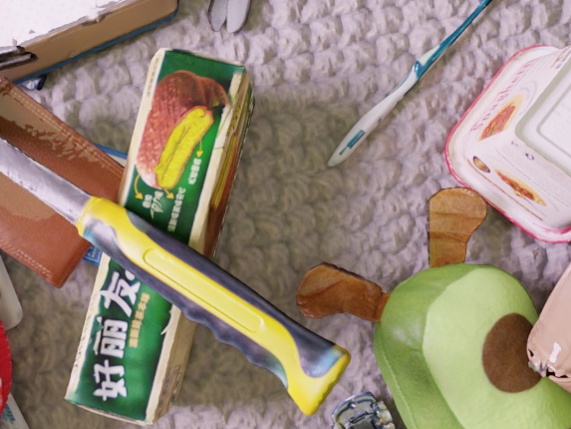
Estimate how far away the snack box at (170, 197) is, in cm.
62.9
